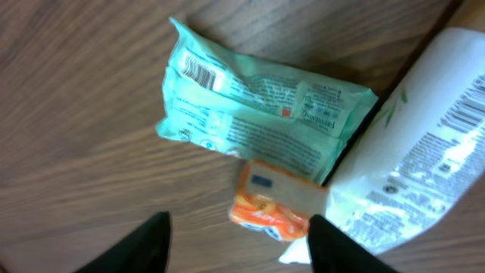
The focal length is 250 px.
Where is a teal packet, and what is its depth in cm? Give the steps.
Pixel: (253, 108)
Edges: (164, 76), (346, 141)
Size in the image = √((346 - 164)² + (141 - 76)²) = 193 px
True size ≈ 12.0 cm
Distance from the camera = focal length × true size / size in the image = 250 × 12.0 / 193 = 15.5 cm
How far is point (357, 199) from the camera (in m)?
0.157
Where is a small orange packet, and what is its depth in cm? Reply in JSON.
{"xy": [278, 199], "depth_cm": 15.3}
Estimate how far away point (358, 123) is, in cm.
15.2
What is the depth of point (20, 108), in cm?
22.5
